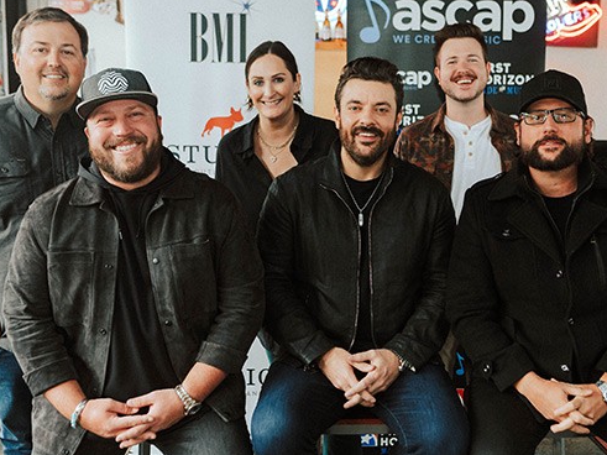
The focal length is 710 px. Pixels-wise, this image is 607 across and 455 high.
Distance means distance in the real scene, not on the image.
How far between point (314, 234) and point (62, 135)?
77 cm

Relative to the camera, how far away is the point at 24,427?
7.02 ft

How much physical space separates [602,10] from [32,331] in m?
5.12

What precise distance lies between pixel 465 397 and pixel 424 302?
30cm

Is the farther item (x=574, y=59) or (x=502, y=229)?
(x=574, y=59)

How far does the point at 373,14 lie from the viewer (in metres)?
3.11

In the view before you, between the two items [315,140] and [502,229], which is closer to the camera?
[502,229]

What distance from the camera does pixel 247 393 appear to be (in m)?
2.85

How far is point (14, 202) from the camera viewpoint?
6.57ft

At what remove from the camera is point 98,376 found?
1761 millimetres

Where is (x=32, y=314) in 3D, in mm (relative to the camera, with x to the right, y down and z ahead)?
(-661, 214, 1757)

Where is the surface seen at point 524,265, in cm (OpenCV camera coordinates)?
(62, 11, 196)

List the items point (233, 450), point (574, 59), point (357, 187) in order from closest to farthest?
point (233, 450)
point (357, 187)
point (574, 59)

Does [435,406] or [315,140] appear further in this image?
[315,140]

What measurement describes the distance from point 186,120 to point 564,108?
142cm

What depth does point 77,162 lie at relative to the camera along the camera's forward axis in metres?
2.06

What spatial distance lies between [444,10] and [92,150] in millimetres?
1853

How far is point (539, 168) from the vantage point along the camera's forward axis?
201 cm

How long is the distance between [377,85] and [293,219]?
0.46 metres

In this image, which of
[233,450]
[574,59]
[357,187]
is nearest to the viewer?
[233,450]

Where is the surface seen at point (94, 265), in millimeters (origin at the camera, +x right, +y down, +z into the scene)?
(-513, 93, 1763)

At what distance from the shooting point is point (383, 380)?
1.89 meters

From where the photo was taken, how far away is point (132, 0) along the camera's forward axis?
2.71m
